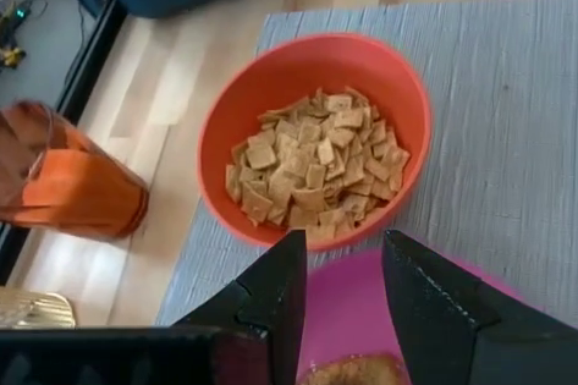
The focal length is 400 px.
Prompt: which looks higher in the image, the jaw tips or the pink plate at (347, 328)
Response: The jaw tips

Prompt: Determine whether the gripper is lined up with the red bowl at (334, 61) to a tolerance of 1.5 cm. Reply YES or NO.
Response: NO

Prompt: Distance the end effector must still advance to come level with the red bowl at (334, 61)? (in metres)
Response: Around 0.198 m

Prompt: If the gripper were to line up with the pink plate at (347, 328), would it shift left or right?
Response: Right

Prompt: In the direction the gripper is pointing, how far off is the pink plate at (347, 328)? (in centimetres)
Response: Around 10.8 cm

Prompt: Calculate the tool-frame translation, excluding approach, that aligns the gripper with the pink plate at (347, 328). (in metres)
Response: 0.014 m to the right and 0.121 m down

